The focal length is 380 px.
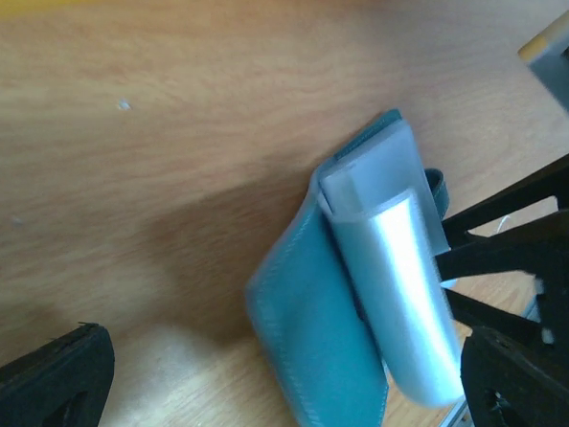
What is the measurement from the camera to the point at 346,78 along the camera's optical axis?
0.605 feet

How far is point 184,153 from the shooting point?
4.96 inches

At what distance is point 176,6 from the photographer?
0.128m

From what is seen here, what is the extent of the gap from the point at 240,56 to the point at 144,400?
124 mm

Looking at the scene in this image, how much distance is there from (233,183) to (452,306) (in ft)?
0.370

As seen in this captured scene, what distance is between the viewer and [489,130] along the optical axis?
0.982ft

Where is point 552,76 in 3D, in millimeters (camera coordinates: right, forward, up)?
(90, 125, 46)

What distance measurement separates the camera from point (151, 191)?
0.118 meters

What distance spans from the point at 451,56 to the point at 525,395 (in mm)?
253

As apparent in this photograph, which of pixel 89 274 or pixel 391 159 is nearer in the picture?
pixel 89 274

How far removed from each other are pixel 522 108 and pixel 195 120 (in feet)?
1.148

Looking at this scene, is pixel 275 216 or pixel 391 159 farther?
pixel 391 159

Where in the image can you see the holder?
(335, 343)

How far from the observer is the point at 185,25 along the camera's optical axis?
129 millimetres

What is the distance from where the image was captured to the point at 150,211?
0.117 m

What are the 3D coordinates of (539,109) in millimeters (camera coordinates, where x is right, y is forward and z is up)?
(270, 393, 110)

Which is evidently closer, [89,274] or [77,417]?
[77,417]

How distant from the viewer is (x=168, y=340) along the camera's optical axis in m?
0.118
